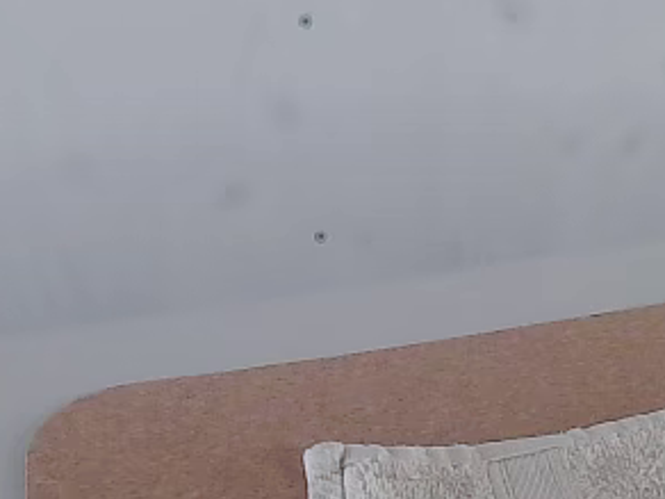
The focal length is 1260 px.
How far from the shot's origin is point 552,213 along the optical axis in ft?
2.76

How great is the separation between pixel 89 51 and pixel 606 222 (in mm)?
371

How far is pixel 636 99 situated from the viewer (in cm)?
80.8

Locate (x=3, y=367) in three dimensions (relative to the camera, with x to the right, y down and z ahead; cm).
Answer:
(-12.8, 4.7, 47.6)

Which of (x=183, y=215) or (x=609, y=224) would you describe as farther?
(x=609, y=224)

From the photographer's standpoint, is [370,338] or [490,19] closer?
[370,338]

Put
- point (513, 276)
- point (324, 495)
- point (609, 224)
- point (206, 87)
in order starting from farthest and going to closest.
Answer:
point (609, 224) > point (206, 87) > point (513, 276) > point (324, 495)

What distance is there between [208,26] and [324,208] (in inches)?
5.78

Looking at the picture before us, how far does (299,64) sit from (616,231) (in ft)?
0.86

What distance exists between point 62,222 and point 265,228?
0.13 meters

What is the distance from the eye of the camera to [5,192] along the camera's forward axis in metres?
0.76

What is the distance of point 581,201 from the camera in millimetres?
841

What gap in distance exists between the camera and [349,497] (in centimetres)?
40.3

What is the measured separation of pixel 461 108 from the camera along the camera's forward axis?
2.581 ft

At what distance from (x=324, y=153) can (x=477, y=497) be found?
0.41 metres

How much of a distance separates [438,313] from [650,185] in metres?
0.40

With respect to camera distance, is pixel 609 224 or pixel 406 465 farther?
pixel 609 224

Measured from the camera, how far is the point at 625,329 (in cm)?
47.6

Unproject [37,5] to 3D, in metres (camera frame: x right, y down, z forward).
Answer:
(-0.170, -0.140, 0.700)

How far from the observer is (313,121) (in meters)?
0.77

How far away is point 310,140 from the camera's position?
779 mm

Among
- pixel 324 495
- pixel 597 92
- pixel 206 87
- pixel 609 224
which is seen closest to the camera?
pixel 324 495

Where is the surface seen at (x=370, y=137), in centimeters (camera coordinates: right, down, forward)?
(2.4, -6.9, 78.5)
